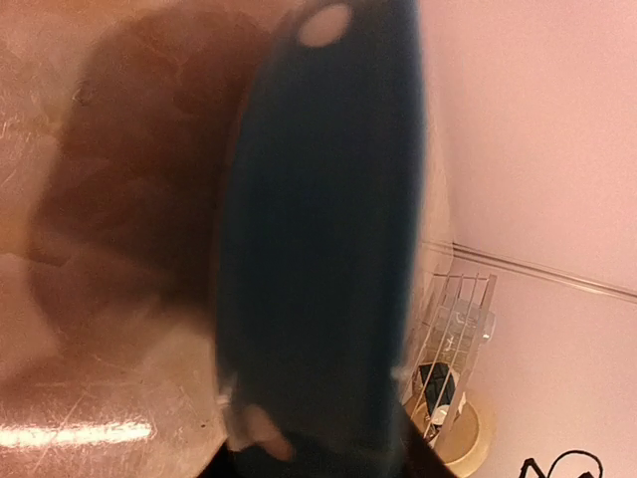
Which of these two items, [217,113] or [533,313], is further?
[533,313]

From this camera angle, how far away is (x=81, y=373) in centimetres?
7.7

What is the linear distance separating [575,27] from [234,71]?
295mm

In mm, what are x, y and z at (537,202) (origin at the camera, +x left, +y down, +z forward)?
(-379, -65, 529)

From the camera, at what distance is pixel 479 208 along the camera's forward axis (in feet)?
2.17

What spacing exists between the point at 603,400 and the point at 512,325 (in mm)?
368

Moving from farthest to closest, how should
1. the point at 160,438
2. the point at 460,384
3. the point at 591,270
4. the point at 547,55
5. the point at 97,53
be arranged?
the point at 591,270, the point at 460,384, the point at 547,55, the point at 160,438, the point at 97,53

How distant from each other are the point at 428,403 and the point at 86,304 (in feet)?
1.71

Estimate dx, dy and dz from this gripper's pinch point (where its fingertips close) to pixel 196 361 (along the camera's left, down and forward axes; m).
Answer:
(0.047, -0.005, 0.026)

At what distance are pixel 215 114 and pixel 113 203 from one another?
4.3 cm

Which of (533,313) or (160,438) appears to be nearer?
(160,438)

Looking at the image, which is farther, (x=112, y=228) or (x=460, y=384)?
(x=460, y=384)

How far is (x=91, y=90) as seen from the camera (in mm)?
65

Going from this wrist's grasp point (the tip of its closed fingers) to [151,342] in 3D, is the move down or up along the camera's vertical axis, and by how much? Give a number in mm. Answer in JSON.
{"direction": "up", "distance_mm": 18}

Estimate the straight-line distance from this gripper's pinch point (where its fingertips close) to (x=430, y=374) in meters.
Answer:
0.48

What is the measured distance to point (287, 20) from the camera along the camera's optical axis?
117 millimetres

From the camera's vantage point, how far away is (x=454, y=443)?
1.724 ft

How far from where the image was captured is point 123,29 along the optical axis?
6.6 centimetres

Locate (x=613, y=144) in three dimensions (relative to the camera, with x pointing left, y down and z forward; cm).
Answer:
(-35.0, -11.3, 30.6)

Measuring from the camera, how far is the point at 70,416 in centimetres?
7.4

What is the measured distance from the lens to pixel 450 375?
1.645 ft

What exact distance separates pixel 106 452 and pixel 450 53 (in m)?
0.41

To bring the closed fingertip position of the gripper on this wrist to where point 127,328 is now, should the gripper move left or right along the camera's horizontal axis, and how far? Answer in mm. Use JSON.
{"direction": "left", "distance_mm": 58}

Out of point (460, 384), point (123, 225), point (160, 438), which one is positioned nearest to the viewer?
point (123, 225)

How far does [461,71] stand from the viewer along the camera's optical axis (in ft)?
1.10

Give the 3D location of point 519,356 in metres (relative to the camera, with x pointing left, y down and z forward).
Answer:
(-0.540, 0.314, 0.814)

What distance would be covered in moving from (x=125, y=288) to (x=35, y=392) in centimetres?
4.0
